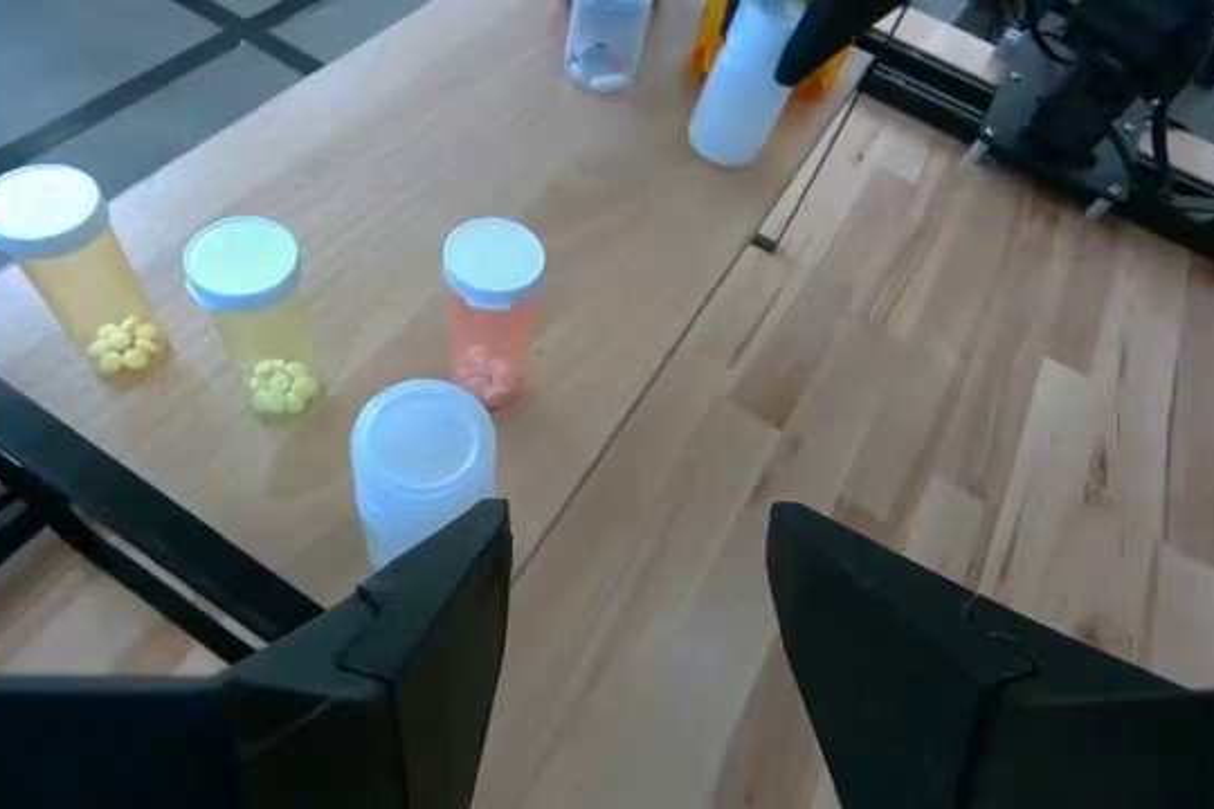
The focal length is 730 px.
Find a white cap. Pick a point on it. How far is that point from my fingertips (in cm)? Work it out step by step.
Where the fingertips would meet: at (654, 538), depth ≈ 11.0 cm
White cap: at (495, 257), depth ≈ 18.8 cm
Forward = object depth − fingertip depth = 18.8 − 11.0 = 7.8 cm
Right of the fingertips ≈ -3.4 cm
Down from the fingertips ≈ -5.9 cm
Distance = √(forward² + right² + down²) = √(7.8² + (-3.4)² + (-5.9)²) = 10.4 cm
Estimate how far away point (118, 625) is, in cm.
31.8
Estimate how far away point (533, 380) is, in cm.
24.4
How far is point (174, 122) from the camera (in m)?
1.72
